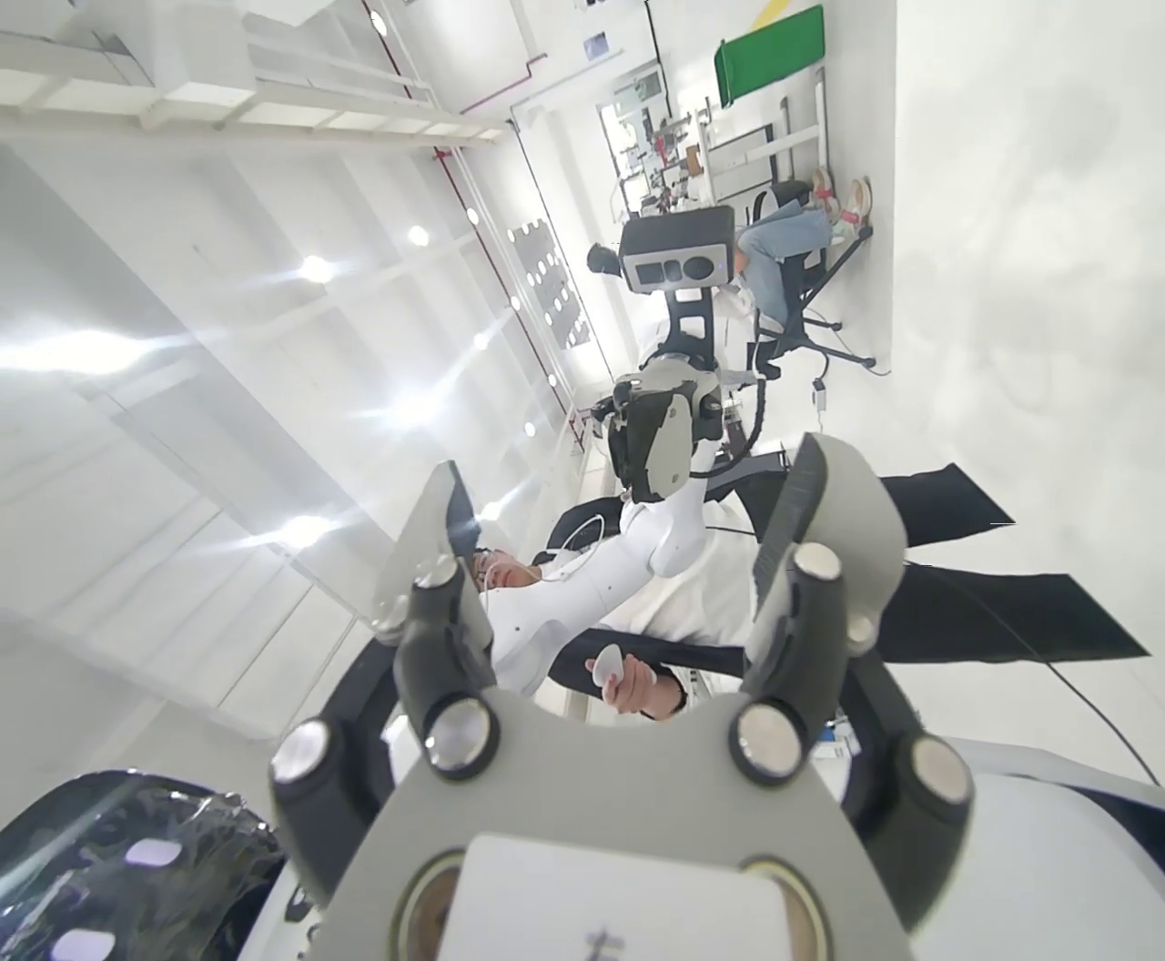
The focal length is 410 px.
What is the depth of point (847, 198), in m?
2.034
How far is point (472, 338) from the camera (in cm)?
589.5
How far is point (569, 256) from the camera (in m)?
6.418
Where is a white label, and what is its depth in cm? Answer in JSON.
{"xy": [528, 899], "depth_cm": 4.5}
